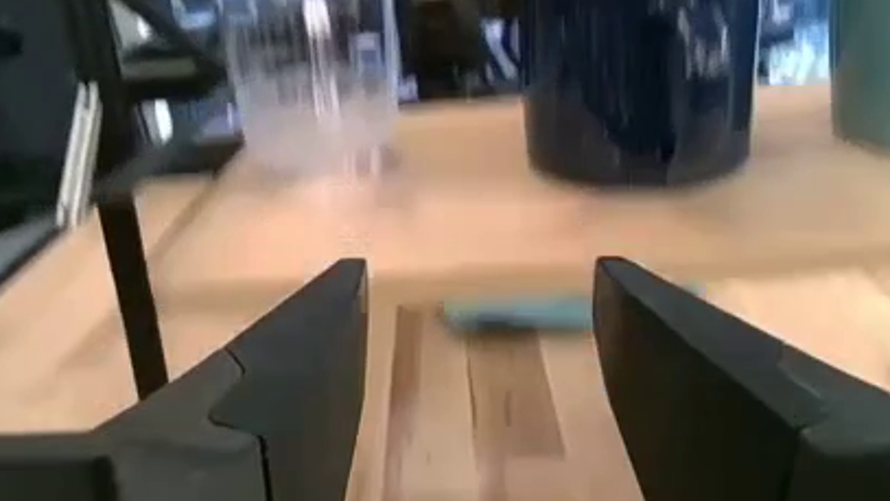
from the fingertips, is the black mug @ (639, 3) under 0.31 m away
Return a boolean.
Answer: true
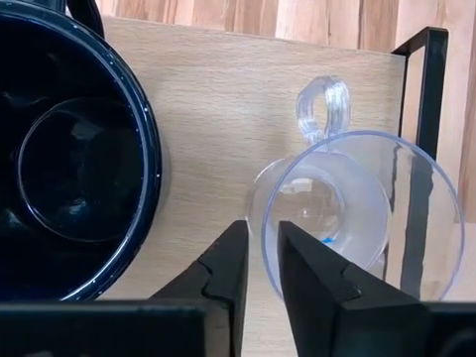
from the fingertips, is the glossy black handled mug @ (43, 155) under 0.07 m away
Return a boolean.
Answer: false
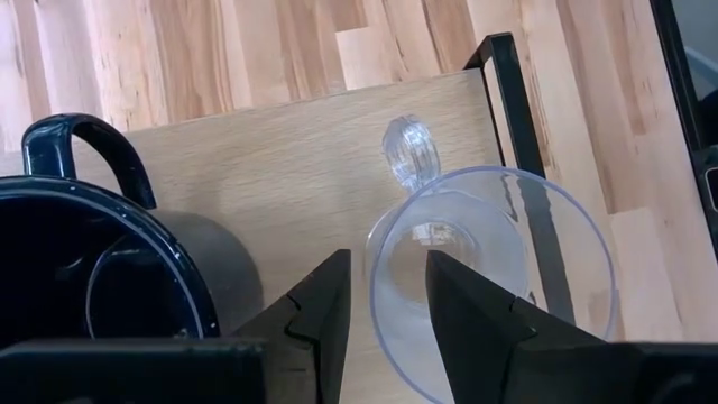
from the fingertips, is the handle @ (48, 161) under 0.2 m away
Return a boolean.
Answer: true
